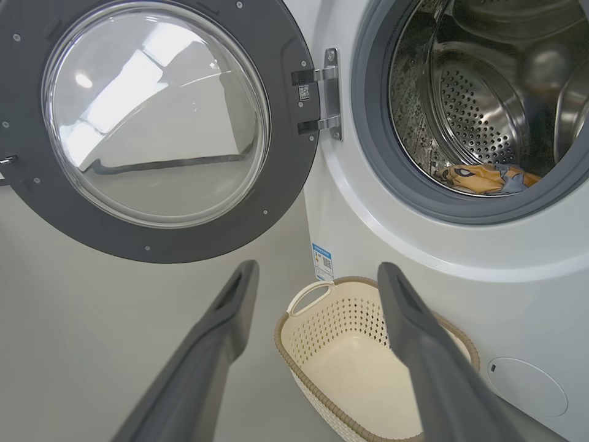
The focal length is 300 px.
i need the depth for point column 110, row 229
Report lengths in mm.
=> Around 454 millimeters.
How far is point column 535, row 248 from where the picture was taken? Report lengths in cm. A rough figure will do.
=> It's roughly 33 centimeters from the lens.
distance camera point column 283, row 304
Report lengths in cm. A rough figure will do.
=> Roughly 71 centimeters.
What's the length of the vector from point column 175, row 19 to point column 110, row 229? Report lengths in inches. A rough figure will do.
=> Just about 12 inches.
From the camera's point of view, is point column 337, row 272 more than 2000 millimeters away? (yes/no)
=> No
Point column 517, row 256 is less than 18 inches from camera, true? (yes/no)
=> Yes
